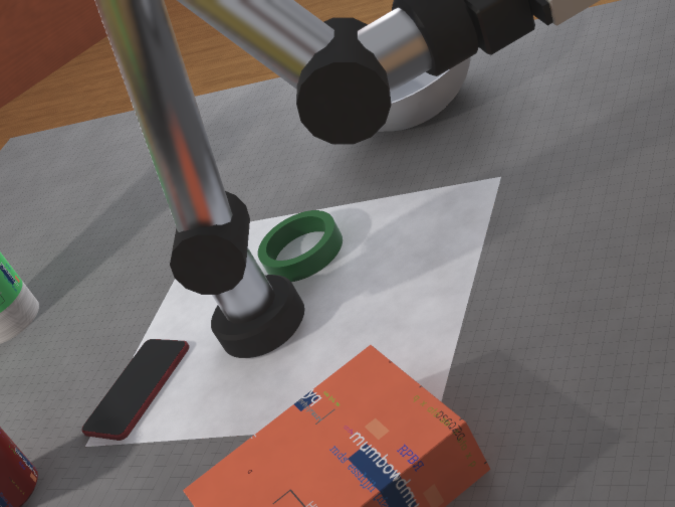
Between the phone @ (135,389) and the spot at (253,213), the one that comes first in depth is the phone @ (135,389).
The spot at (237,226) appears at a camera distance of 1.153 metres.
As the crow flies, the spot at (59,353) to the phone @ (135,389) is 0.184 metres.
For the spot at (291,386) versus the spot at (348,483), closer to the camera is the spot at (348,483).
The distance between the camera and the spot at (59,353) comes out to 1.379 metres.
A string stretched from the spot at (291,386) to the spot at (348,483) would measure 0.236 metres.
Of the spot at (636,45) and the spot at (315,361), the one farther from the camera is the spot at (636,45).
